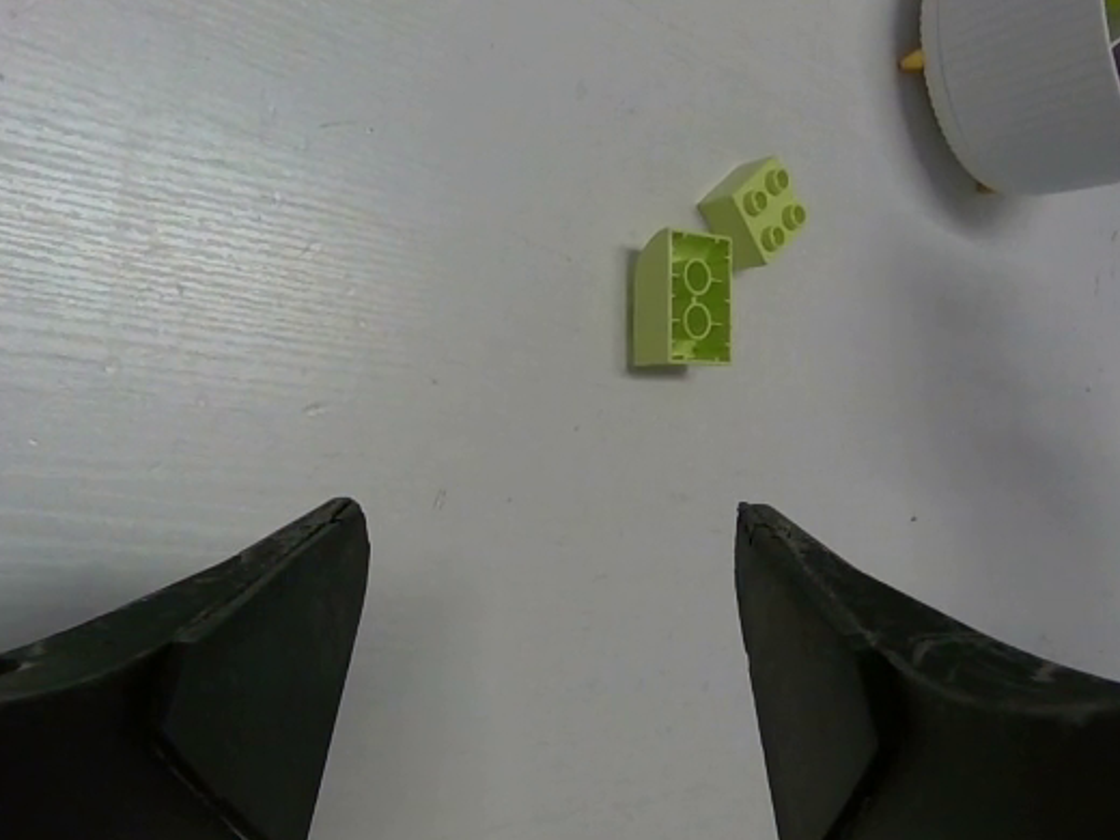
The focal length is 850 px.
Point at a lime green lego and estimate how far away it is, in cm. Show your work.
Pixel: (683, 278)
Opposite edges: (682, 231), (682, 362)
Size in the image = 362 - 231 = 131 px
Real size: about 4.7 cm
Distance from the camera = focal length * real size / size in the image = 850 * 4.7 / 131 = 30.5 cm
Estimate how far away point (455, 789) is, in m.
0.27
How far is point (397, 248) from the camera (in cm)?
25.8
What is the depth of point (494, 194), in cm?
27.8
